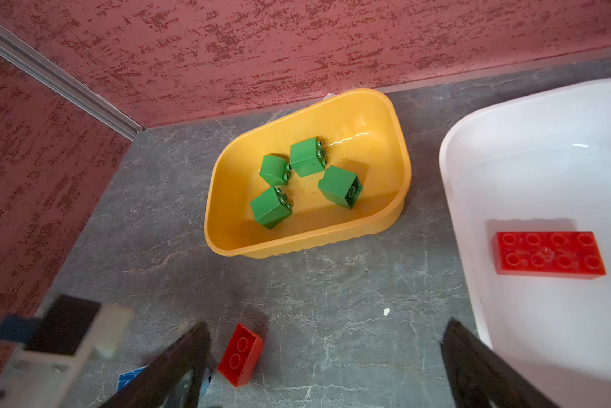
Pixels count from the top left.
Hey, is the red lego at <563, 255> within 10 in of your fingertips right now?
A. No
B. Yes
B
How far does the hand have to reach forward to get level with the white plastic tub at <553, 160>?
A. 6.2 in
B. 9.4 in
A
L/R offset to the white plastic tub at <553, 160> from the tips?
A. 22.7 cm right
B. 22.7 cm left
A
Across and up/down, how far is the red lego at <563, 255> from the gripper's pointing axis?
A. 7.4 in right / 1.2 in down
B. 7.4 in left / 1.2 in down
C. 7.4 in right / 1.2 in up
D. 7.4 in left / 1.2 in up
A
